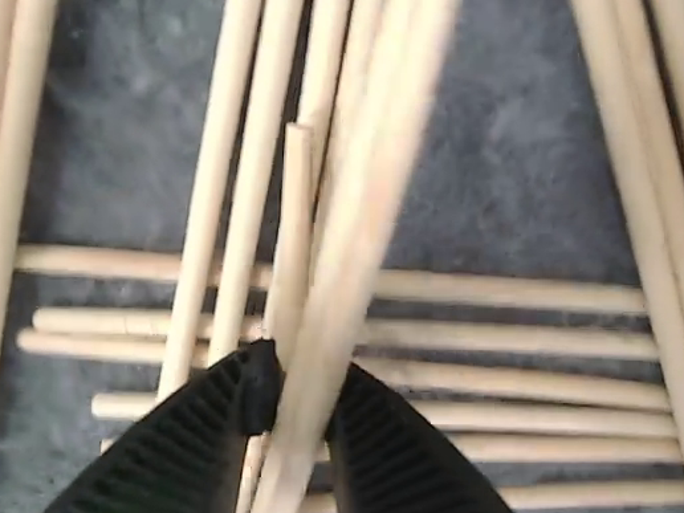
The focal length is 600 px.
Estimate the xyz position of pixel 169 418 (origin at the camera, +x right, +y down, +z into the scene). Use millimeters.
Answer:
(-30, 28, 104)

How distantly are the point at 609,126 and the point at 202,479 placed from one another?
0.101 metres

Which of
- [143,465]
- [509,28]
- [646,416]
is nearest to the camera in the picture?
[143,465]

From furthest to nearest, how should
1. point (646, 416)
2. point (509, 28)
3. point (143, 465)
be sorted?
point (646, 416) → point (509, 28) → point (143, 465)

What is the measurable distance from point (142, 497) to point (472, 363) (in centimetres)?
9.1

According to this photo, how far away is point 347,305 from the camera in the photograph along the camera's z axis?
0.112m

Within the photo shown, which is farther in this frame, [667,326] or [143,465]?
[667,326]

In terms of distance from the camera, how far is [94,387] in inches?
6.05

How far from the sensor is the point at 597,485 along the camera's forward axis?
6.64 inches

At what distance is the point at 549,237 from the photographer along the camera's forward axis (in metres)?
0.138

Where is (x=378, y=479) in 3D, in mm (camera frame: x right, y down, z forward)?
(6, 34, 94)

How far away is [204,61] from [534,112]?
69 millimetres

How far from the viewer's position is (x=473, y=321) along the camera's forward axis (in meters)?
0.147

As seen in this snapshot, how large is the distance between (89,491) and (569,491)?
0.437 feet

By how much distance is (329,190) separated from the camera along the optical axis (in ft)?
0.427

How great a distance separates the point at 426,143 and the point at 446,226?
19 millimetres

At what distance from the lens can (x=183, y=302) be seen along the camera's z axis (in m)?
0.137

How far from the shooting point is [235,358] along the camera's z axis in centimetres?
12.2

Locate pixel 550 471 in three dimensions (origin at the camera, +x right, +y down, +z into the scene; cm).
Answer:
(5.7, 5.9, 16.7)

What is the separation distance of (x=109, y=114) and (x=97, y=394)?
7.3cm

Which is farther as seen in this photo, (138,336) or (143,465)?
(138,336)

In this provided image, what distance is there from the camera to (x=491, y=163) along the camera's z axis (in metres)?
0.131
